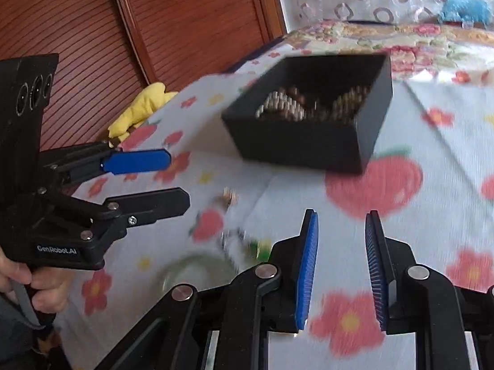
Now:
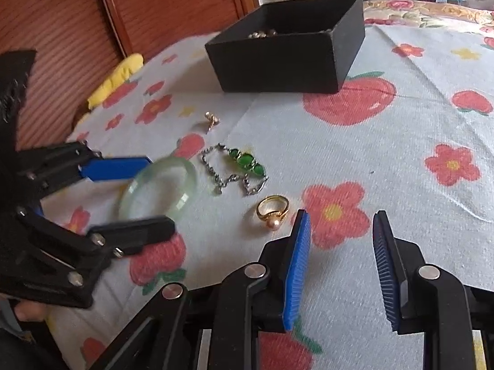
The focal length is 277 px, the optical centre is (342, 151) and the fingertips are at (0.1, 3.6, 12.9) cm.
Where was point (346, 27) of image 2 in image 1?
[374, 104]
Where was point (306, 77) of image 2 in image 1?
[329, 159]
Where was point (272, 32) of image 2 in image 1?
[293, 91]
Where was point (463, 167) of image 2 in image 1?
[484, 274]
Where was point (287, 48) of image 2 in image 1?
[309, 133]
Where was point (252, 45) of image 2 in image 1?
[272, 125]
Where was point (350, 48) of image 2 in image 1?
[375, 120]
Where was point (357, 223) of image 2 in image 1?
[372, 335]
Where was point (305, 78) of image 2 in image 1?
[328, 161]
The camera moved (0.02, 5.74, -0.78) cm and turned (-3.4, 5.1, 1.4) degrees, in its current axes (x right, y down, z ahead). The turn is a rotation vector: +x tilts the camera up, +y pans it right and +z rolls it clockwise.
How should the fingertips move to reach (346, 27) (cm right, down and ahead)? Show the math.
In image 1: (374, 104)
Lens distortion: too large to triangulate
Depth: about 22.7 cm
Right of the camera: about 0.4 cm
Down from the camera: about -10.9 cm
From the fingertips = (right, down, depth) - fingertips = (0.4, -10.9, 22.7) - (0.1, 3.6, 12.9) = (0.3, -14.5, 9.8) cm
If I closed now, would that point be between the fingertips? no
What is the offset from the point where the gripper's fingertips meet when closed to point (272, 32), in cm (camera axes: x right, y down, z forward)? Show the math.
In image 1: (293, 91)
Lens distortion: too large to triangulate
Depth: about 29.8 cm
Right of the camera: about -8.3 cm
Down from the camera: about -14.1 cm
From the fingertips = (right, down, depth) - fingertips = (-8.3, -14.1, 29.8) - (0.1, 3.6, 12.9) = (-8.4, -17.7, 16.9) cm
If I closed now, would that point be between the fingertips? no
